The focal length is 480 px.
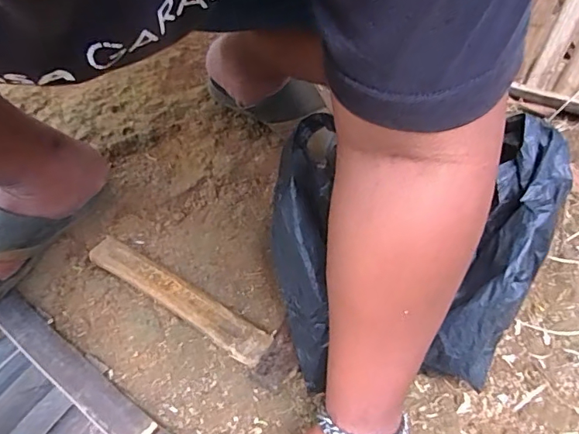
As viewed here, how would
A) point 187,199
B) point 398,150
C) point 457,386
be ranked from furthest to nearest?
1. point 187,199
2. point 457,386
3. point 398,150

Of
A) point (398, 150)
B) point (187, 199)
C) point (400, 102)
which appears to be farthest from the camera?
point (187, 199)

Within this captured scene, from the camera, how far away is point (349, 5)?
0.211 m

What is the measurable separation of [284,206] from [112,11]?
9.02 inches

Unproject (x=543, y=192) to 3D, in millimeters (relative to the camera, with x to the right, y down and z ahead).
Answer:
(216, -21, 412)

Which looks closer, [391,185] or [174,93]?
[391,185]

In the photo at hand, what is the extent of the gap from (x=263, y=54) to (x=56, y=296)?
0.357 metres

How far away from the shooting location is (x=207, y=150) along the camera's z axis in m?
0.674

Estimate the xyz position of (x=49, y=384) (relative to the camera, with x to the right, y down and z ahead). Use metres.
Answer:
(-0.234, 0.164, 0.474)

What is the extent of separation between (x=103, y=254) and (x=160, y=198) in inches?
4.50

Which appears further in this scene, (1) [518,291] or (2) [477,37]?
(1) [518,291]

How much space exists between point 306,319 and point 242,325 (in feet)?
0.312

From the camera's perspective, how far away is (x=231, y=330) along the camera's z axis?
1.618 ft

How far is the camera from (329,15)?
224mm

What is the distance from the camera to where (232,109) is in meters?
0.707

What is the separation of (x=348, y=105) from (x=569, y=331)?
0.382m

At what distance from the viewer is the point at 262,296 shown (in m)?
0.532

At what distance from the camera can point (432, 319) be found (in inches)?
11.99

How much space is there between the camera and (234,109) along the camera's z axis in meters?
0.707

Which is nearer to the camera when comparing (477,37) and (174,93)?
(477,37)

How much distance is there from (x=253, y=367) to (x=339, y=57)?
33.1cm

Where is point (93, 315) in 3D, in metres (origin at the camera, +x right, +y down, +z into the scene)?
(-0.216, 0.109, 0.534)

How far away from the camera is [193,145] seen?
26.81 inches
